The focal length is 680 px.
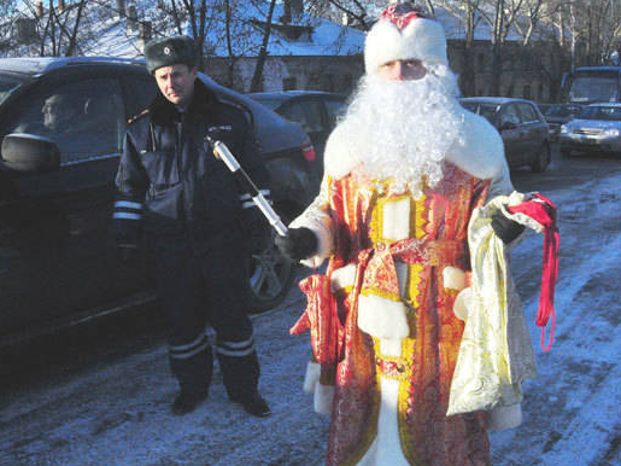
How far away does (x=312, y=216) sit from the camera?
230 cm

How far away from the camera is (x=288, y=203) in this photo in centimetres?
511

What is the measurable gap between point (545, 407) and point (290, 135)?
2.61 m

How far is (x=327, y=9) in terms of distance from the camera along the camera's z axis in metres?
17.6

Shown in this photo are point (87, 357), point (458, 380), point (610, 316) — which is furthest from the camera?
point (610, 316)

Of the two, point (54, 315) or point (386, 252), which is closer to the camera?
point (386, 252)

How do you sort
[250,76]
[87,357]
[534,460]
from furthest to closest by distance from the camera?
[250,76] → [87,357] → [534,460]

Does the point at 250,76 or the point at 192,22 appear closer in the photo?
the point at 192,22

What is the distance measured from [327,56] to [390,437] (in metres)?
33.1

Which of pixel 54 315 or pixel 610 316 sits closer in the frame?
pixel 54 315

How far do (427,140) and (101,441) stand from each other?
2.13m

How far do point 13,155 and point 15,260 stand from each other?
524 millimetres

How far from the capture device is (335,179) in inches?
91.4

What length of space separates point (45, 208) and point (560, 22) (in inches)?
1894

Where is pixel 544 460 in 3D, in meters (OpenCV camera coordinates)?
(1.04, 1.01, 3.05)

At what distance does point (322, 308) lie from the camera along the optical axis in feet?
7.33

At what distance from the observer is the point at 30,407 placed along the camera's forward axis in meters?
3.48

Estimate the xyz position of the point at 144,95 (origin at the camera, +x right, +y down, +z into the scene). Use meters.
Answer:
(-1.03, -0.84, 4.14)

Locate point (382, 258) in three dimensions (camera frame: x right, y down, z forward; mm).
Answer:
(229, 82, 2159)

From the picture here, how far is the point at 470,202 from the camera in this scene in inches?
85.7

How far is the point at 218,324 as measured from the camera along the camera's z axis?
3.38 metres

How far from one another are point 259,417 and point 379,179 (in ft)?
5.71

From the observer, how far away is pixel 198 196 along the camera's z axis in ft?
10.3
